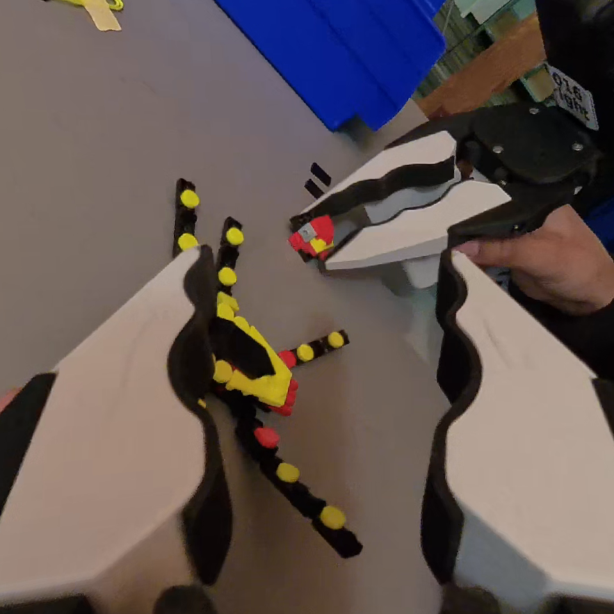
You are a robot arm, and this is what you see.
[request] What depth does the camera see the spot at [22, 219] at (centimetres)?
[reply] Close to 19.5 centimetres.
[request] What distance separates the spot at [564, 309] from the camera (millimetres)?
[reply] 382 millimetres, roughly.
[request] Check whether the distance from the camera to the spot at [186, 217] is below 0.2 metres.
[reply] no
